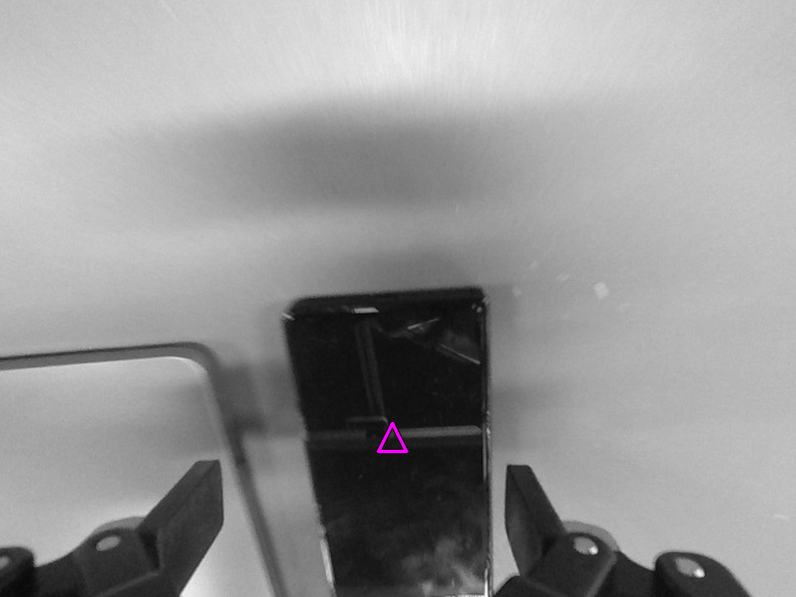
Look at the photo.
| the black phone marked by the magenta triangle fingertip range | 2 centimetres. |
